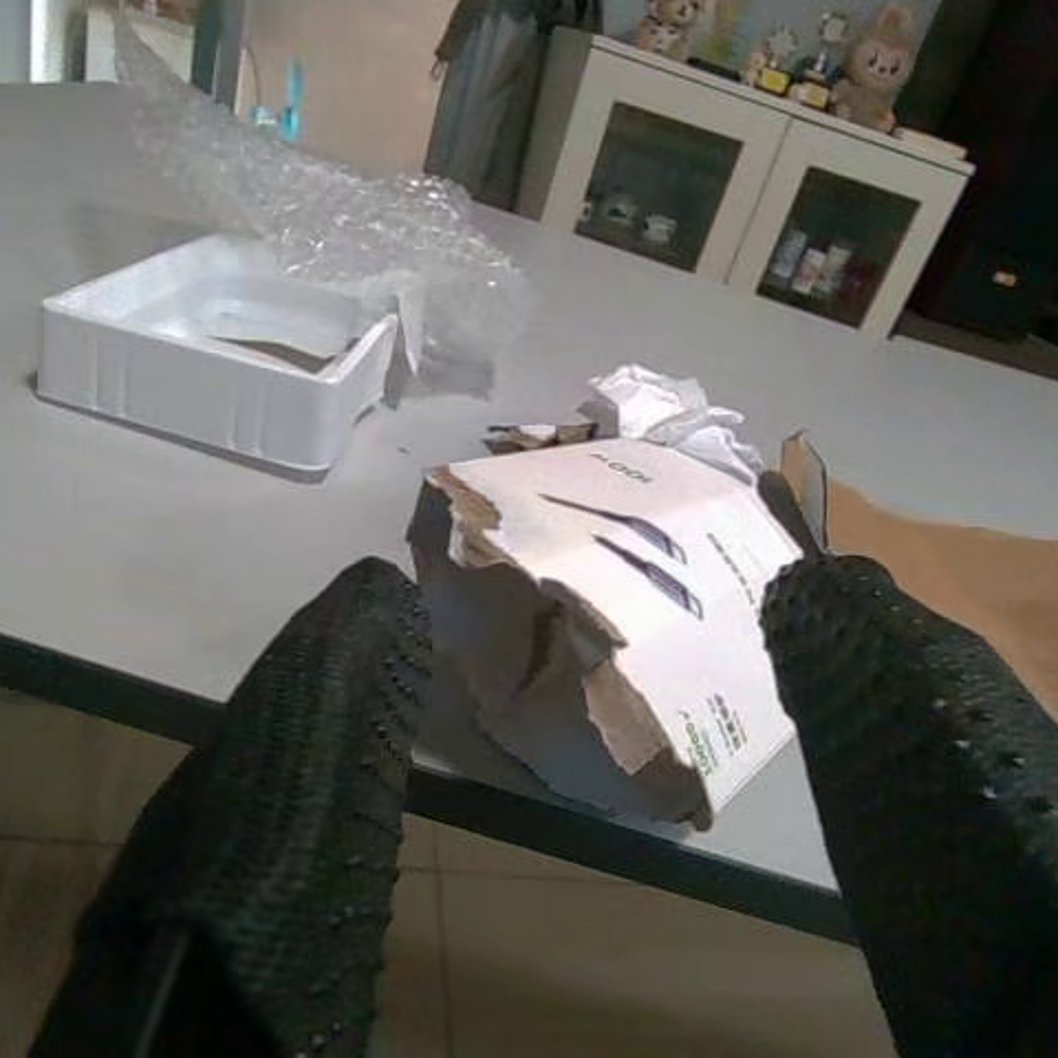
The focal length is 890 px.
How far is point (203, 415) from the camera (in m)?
0.286
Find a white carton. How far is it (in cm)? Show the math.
Pixel: (234, 391)
Opposite edges: (61, 294), (382, 387)
Apparent size = sqrt((382 - 61)^2 + (387 - 294)^2) = 334 px
True size ≈ 11.3 cm
Depth = focal length * true size / apparent size = 890 * 11.3 / 334 = 30.1 cm
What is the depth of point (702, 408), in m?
0.324
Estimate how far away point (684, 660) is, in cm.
19.7
